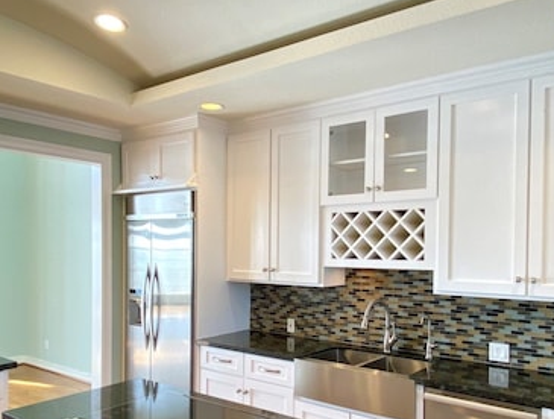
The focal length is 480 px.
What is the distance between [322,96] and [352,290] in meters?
1.31

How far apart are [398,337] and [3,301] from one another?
560 cm

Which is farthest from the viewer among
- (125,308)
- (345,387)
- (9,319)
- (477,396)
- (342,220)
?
(9,319)

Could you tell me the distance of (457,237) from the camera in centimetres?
264

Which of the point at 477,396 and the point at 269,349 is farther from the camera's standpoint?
the point at 269,349

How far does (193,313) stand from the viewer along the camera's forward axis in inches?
134

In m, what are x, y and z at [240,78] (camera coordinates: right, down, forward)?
(-0.20, -0.72, 2.79)

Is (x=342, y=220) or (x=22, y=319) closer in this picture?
(x=342, y=220)

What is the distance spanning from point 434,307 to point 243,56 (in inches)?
74.6

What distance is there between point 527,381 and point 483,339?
0.40 meters

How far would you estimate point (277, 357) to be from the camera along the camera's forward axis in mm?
2958

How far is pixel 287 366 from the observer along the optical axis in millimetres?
2914

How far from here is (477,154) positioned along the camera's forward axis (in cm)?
262

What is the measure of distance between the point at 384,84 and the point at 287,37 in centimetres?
62

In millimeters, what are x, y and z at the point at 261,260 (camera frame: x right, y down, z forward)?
(-111, 378, 3465)

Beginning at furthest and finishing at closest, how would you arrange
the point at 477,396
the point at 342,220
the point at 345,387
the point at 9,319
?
the point at 9,319 → the point at 342,220 → the point at 345,387 → the point at 477,396

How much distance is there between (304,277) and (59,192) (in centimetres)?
444

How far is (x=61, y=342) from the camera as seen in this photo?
613cm

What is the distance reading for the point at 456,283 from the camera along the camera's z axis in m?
2.61

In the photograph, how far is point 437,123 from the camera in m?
2.77

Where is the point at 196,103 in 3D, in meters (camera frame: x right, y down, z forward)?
(-0.53, -0.67, 3.25)

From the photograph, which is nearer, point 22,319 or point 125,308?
point 125,308

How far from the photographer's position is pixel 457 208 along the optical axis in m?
2.65
